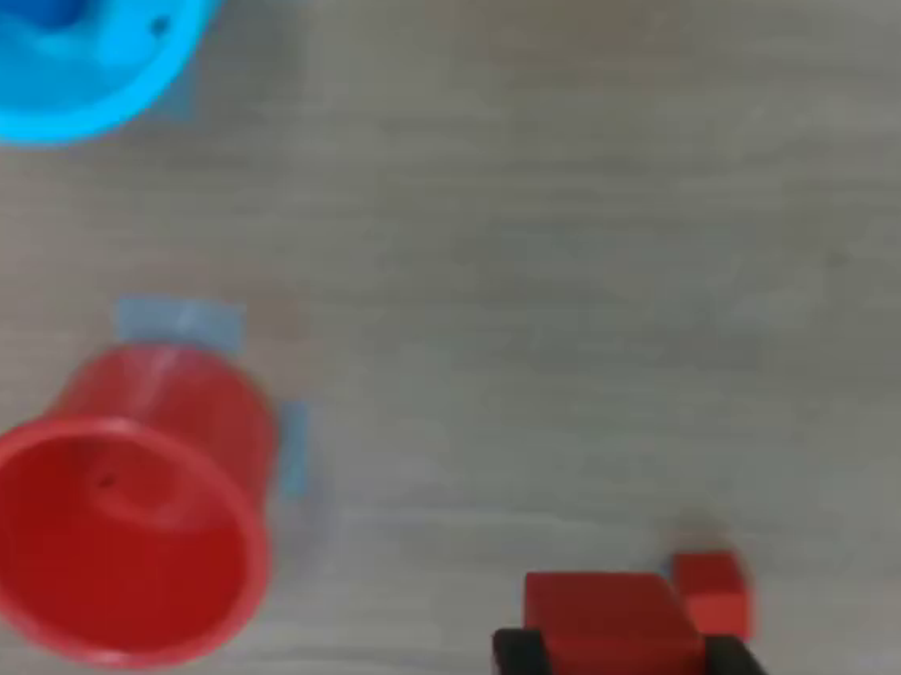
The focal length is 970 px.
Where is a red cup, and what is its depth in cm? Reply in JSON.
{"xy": [112, 529], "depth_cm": 35.7}
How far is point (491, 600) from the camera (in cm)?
39.6
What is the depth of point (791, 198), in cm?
32.1
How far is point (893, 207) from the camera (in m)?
0.322
